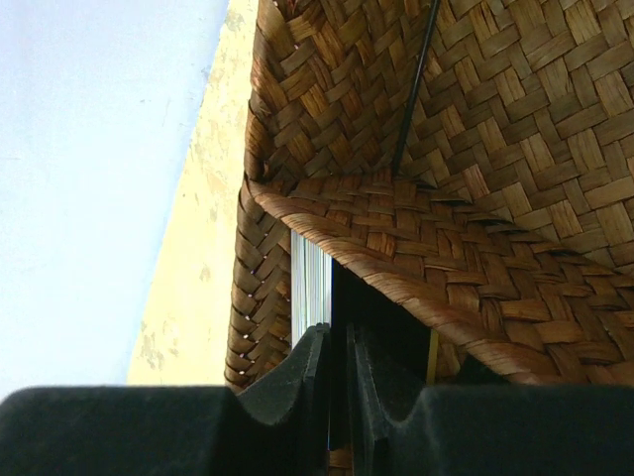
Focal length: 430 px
depth of point column 529, row 142
Give it in cm. A rough figure will do. -> 14 centimeters.
What's the z-distance of point column 142, row 103 from the camera in cm? A rough figure will do. -> 29 centimeters.
Estimate the real-world distance between point column 436, row 84 and point column 529, row 142. Give it in cm. A rough figure will do. -> 4 centimeters.
From the camera's viewpoint, is point column 436, row 84 closer in than point column 488, row 268? Return a boolean. -> False
Need the closer of point column 521, row 364 and point column 382, row 53 to the camera. -> Point column 521, row 364.
